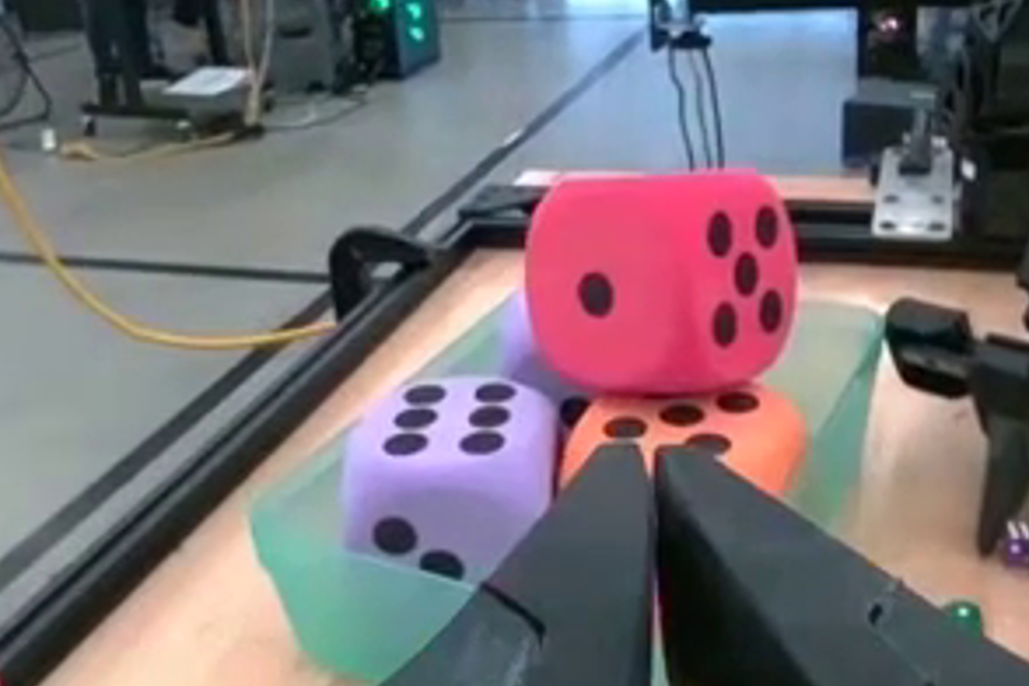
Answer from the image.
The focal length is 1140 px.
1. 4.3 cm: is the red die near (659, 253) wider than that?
yes
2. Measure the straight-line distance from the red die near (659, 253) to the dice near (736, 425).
Roughly 6.8 cm in a straight line.
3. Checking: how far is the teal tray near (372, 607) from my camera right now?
Close to 38.8 cm.
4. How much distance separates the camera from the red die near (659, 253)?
The camera is 39.7 cm from the red die near (659, 253).
